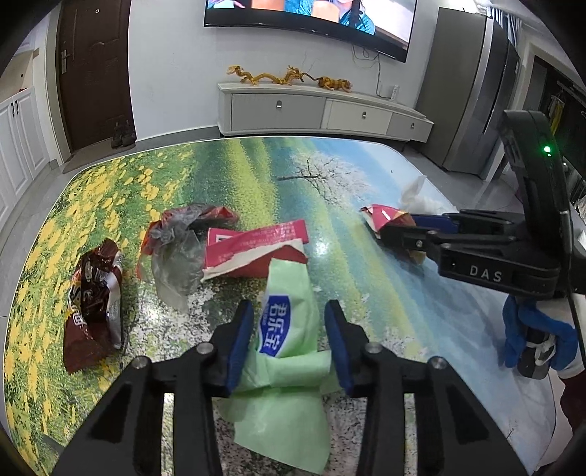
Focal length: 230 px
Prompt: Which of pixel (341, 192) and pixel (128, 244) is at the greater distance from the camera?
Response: Pixel (341, 192)

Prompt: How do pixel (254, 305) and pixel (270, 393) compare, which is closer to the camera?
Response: Pixel (270, 393)

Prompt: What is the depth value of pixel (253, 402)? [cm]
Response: Approx. 8.0 centimetres

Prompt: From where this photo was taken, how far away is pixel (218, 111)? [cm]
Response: Approx. 121.5 centimetres

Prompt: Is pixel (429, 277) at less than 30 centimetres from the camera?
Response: Yes

